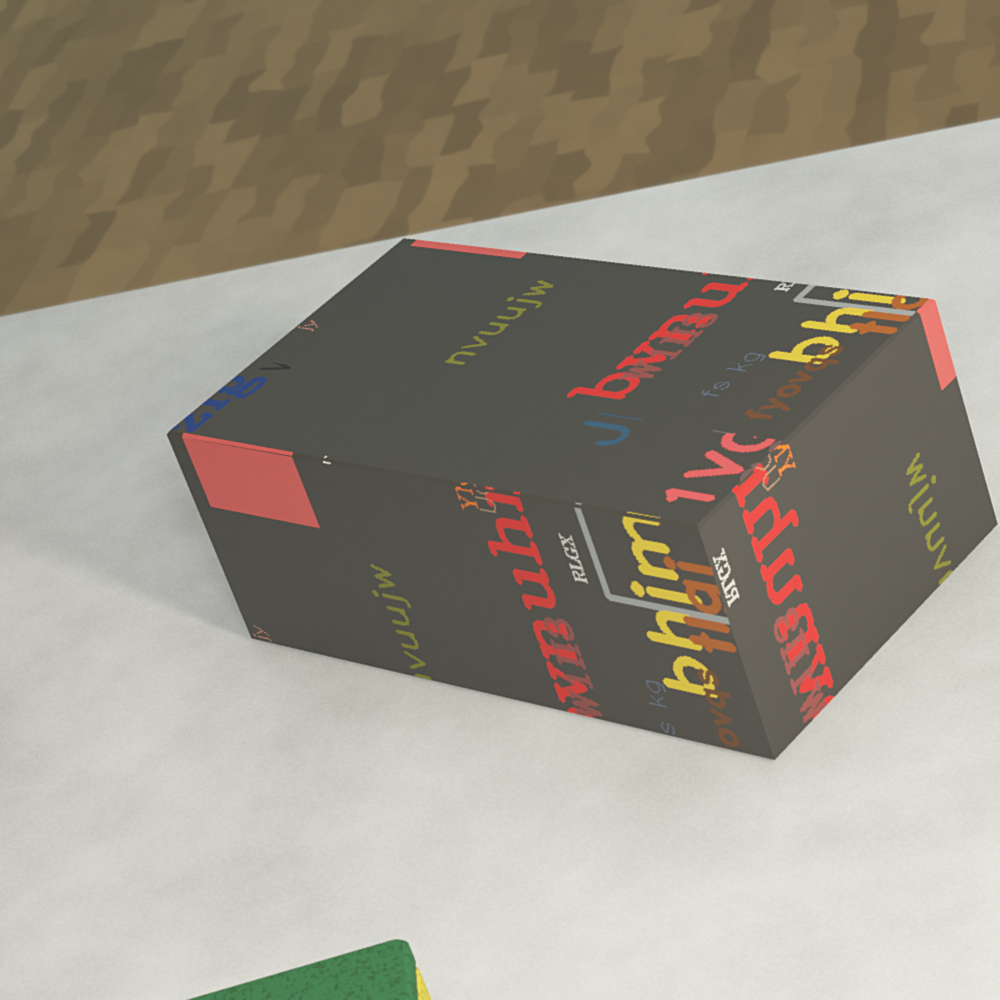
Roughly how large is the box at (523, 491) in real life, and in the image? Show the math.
Physical span: about 19.6 cm
Opposite edges: (173, 451), (979, 543)
Span in pixels = sqrt((979 - 173)^2 + (543 - 451)^2) = 811 px
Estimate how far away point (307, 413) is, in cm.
82.9
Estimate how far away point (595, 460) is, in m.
0.77
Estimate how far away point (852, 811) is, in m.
0.74
